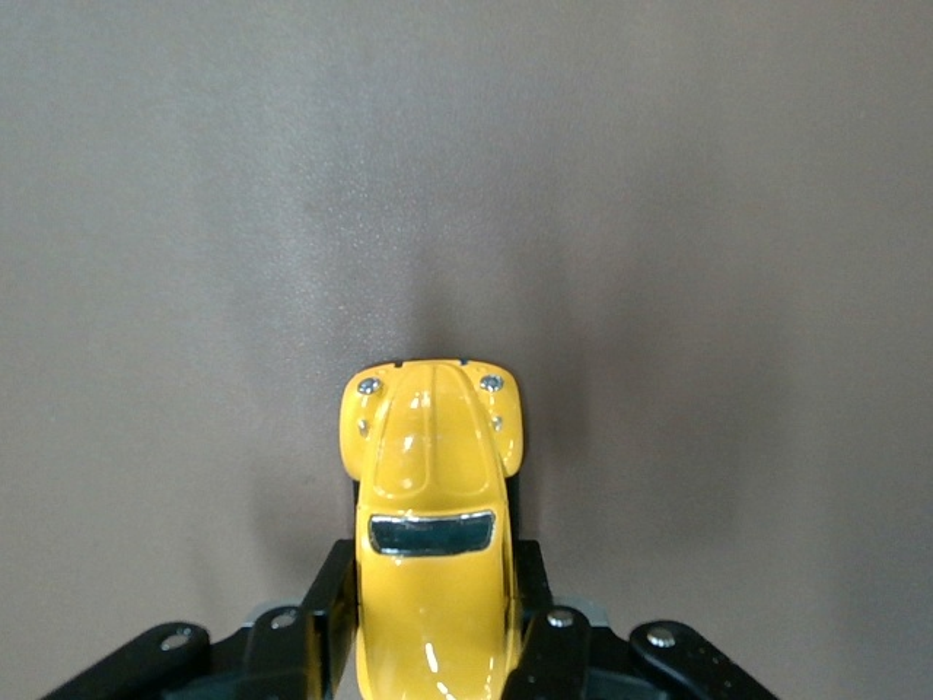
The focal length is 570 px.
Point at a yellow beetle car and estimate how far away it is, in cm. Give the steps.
Location: (429, 426)
Opposite edges: (356, 530), (510, 530)
Span in the image = 510 - 356 = 154 px
Actual span ≈ 3.7 cm
Depth = focal length × actual span / span in the image = 570 × 3.7 / 154 = 13.7 cm
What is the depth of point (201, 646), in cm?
10.8
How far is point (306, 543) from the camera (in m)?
0.163
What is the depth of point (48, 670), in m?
0.167
